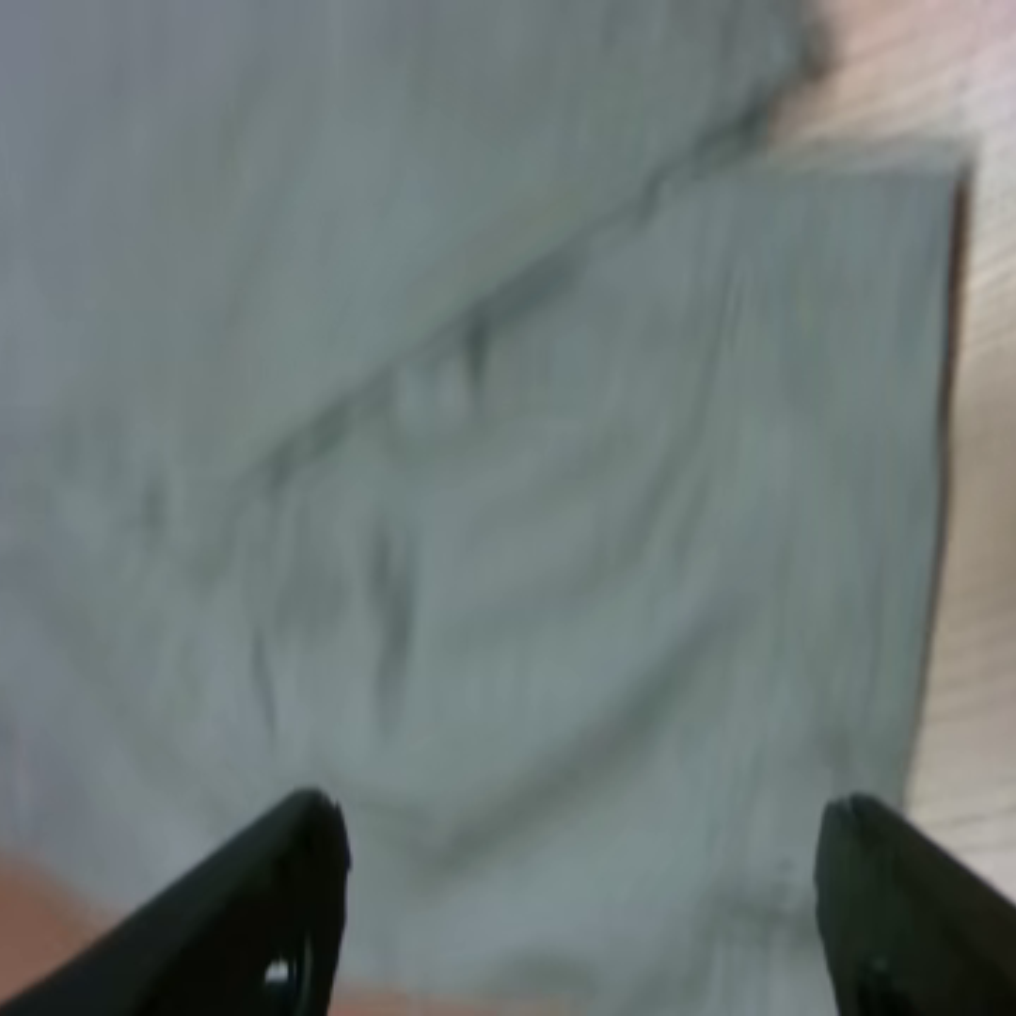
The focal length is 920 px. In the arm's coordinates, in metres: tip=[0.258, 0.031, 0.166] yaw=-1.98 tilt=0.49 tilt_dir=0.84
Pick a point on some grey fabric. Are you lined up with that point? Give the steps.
Grey fabric: pixel (495, 582)
Spot straight below the gripper: (880, 473)
Gap right in the image ≈ -0.126 m
Gap up in the image ≈ -0.054 m
Image right, in the arm's axes = (cos(yaw), sin(yaw)) = (cos(-1.98), sin(-1.98)) = (-0.398, -0.917)
Image up, in the arm's axes = (-sin(yaw), cos(yaw)) = (0.917, -0.398)
Move = gap right × image right + gap up × image up = -0.126 × (-0.398, -0.917) + (-0.054) × (0.917, -0.398) = (0.001, 0.137) m
Target = tip + move = (0.258, 0.031) + (0.001, 0.137) = (0.259, 0.168) m
Distance to move = √(0.001² + 0.137²) = 0.137 m
Lined up (within 0.02 m)? 0.137 ≥ 0.02, so no
